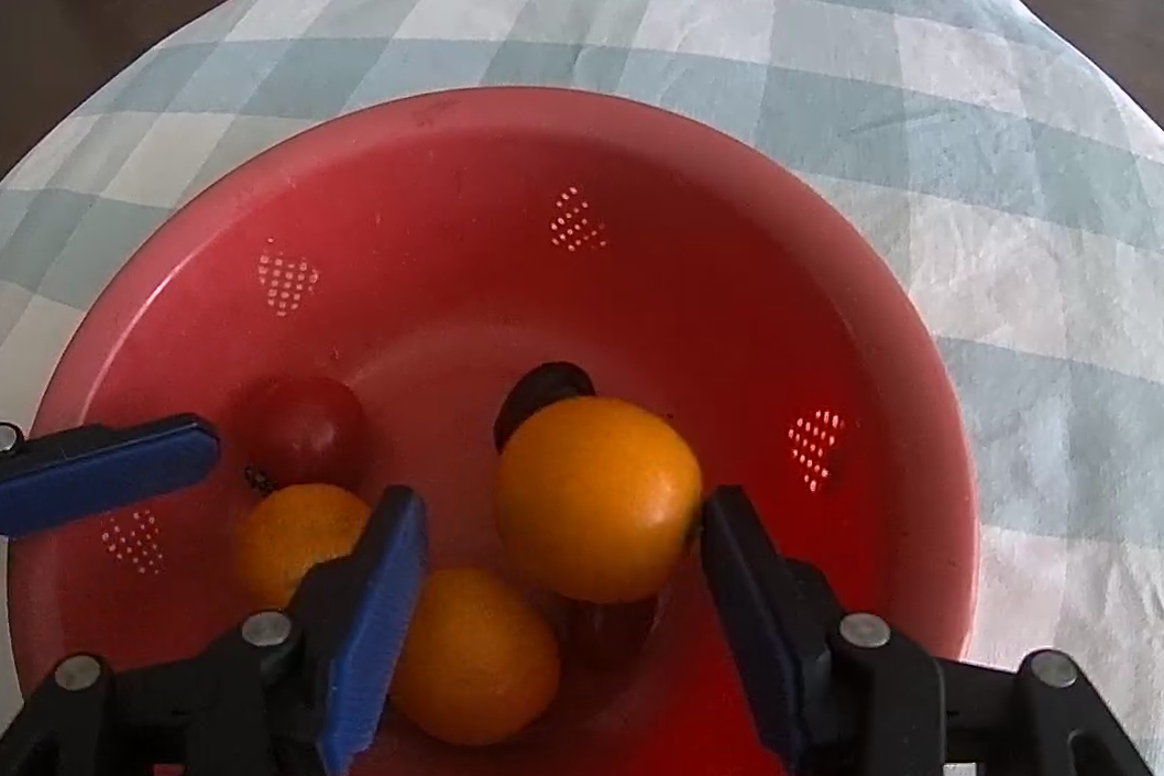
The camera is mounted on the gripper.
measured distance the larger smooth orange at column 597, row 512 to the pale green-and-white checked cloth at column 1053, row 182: 20.5 centimeters
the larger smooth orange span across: 3.6 centimeters
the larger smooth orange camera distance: 10.6 centimeters
